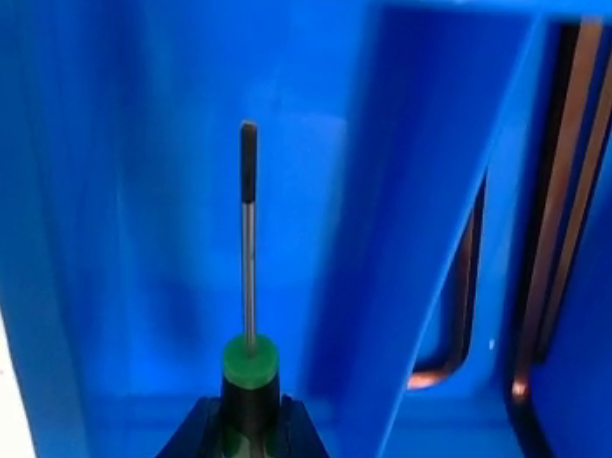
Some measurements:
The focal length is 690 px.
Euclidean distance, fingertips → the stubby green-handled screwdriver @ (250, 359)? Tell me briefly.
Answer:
The stubby green-handled screwdriver @ (250, 359) is 0.018 m away.
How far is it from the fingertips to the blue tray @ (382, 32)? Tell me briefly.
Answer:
Roughly 0.099 m.
